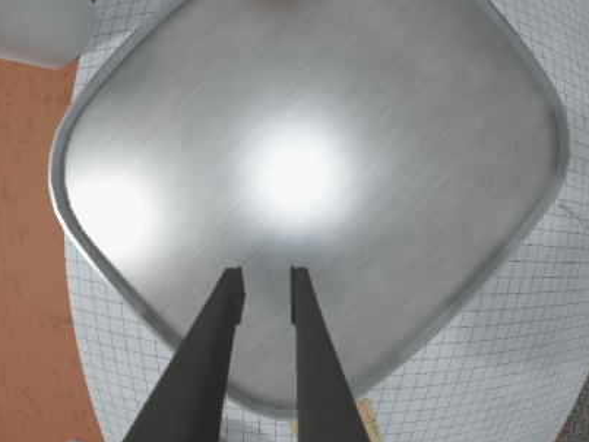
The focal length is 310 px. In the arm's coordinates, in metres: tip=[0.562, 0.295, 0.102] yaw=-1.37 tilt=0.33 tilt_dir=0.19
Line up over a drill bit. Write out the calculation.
Drill bit: pixel (582, 221)
Where the gripper would land: (274, 251)
Gap right in the picture ≈ 0.214 m
Gap up in the picture ≈ 0.012 m
Picture right, in the arm's axes = (cos(yaw), sin(yaw)) = (cos(-1.37), sin(-1.37)) = (0.199, -0.980)
Picture up, in the arm's axes = (-sin(yaw), cos(yaw)) = (0.980, 0.199)
Move = gap right × picture right + gap up × picture up = 0.214 × (0.199, -0.980) + 0.012 × (0.980, 0.199) = (0.054, -0.207) m
Target = tip + move = (0.562, 0.295) + (0.054, -0.207) = (0.616, 0.088) m
Length of the move = √(0.054² + (-0.207)²) = 0.214 m
Lined up to begin with (within 0.02 m)? 0.214 ≥ 0.02, so no
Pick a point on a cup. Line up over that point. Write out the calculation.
Cup: pixel (38, 19)
Where the gripper would land: (274, 251)
Gap right in the picture ≈ -0.112 m
Gap up in the picture ≈ 0.121 m
Picture right, in the arm's axes = (cos(yaw), sin(yaw)) = (cos(-1.37), sin(-1.37)) = (0.199, -0.980)
Picture up, in the arm's axes = (-sin(yaw), cos(yaw)) = (0.980, 0.199)
Move = gap right × picture right + gap up × picture up = -0.112 × (0.199, -0.980) + 0.121 × (0.980, 0.199) = (0.096, 0.134) m
Target = tip + move = (0.562, 0.295) + (0.096, 0.134) = (0.658, 0.429) m
Length of the move = √(0.096² + 0.134²) = 0.165 m
Lined up to begin with (within 0.02 m)? 0.165 ≥ 0.02, so no
